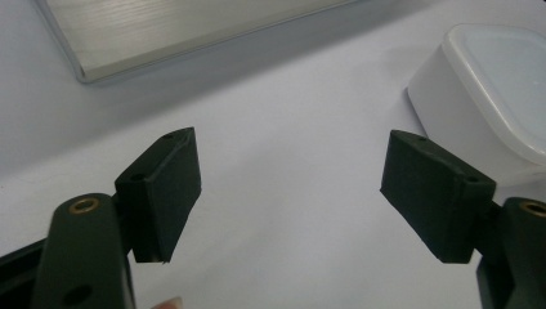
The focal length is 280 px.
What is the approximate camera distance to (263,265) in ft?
0.54

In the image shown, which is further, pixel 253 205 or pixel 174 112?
pixel 174 112

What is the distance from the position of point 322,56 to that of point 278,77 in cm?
5.7

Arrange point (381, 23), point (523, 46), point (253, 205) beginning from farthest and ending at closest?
1. point (381, 23)
2. point (523, 46)
3. point (253, 205)

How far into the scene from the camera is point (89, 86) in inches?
7.74

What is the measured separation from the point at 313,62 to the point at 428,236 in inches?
8.14

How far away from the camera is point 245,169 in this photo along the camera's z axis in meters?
0.19

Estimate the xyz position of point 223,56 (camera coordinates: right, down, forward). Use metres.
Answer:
(-0.043, -0.084, 0.239)

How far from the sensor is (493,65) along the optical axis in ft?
0.67

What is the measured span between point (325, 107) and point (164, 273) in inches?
6.67

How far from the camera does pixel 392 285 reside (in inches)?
6.92

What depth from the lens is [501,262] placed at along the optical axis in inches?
2.53

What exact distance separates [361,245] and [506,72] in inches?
6.56

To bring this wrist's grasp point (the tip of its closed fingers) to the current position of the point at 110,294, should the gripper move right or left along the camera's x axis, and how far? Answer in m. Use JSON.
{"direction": "left", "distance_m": 0.033}

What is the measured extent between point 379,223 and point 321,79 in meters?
0.13

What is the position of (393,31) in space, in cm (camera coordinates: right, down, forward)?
(13.5, -13.8, 31.2)

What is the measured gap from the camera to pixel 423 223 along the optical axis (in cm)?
8.7

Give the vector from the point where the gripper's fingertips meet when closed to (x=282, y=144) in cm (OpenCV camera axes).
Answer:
(0.2, -0.3, 10.1)

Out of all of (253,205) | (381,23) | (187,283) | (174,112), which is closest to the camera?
(187,283)

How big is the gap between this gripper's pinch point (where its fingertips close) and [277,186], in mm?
88

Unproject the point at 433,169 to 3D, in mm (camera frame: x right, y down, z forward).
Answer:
(48, 4, 83)

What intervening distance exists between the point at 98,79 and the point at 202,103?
0.07 meters

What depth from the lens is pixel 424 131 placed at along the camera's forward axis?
0.25 metres

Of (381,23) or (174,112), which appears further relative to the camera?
(381,23)

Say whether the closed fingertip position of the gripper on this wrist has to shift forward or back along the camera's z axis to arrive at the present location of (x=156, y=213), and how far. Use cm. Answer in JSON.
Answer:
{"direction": "back", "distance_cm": 3.3}

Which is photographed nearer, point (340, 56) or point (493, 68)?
point (493, 68)

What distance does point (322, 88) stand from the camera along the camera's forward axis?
0.25 metres
